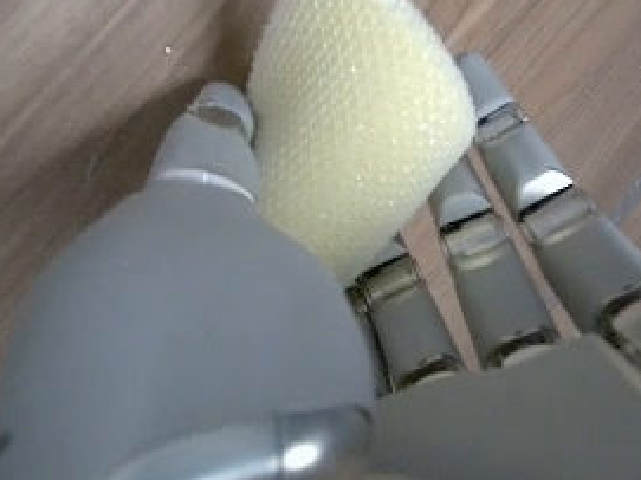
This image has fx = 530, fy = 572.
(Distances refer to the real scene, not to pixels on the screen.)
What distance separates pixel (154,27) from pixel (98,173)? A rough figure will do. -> 4 centimetres
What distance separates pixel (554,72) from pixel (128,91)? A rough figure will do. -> 17 centimetres
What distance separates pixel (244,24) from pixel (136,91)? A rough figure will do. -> 3 centimetres
